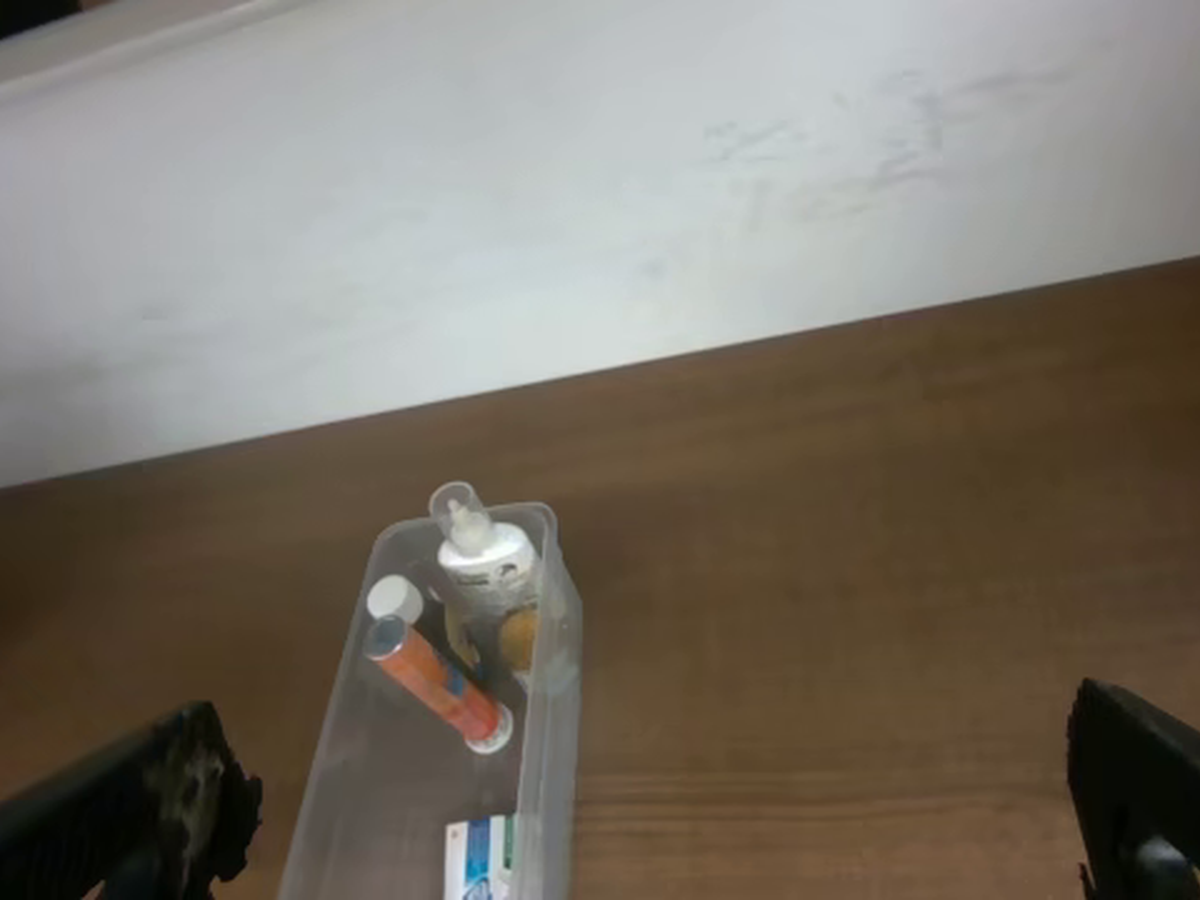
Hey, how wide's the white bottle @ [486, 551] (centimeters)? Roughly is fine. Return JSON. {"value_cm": 6}
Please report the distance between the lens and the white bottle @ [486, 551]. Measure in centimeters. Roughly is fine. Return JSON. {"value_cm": 53}
